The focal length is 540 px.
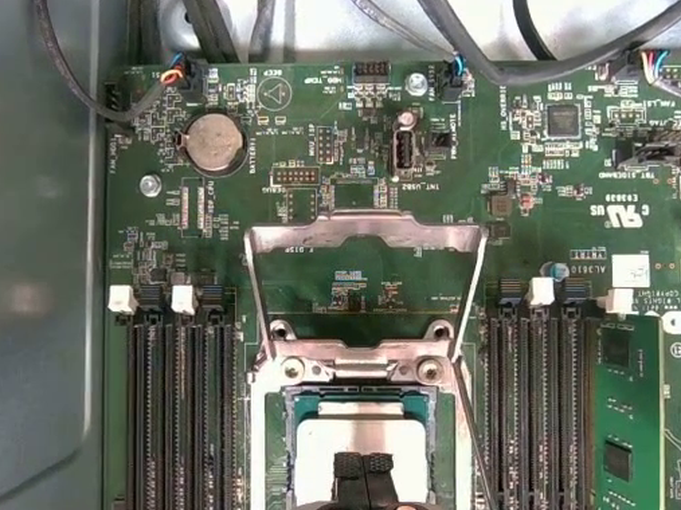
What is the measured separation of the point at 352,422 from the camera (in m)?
0.175

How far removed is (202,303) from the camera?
0.178m

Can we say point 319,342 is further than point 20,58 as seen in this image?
Yes

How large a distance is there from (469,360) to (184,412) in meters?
0.100

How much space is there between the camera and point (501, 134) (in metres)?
0.190

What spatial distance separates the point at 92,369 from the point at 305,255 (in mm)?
83

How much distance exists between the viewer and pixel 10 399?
138 mm

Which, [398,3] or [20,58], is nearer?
[20,58]

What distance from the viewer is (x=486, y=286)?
185 mm

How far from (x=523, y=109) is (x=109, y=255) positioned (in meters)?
0.156

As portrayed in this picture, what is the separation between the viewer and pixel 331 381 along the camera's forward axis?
0.180m

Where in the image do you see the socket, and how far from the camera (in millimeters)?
(263, 439), 181 millimeters

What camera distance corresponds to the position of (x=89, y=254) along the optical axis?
182 millimetres

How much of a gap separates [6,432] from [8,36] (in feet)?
0.343

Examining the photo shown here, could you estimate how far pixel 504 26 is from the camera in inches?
8.06

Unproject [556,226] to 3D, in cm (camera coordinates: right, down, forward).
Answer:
(7.6, -1.0, 18.7)

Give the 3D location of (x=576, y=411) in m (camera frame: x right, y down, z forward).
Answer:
(0.080, 0.053, 0.179)

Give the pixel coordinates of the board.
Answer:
(552, 223)

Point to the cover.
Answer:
(364, 226)
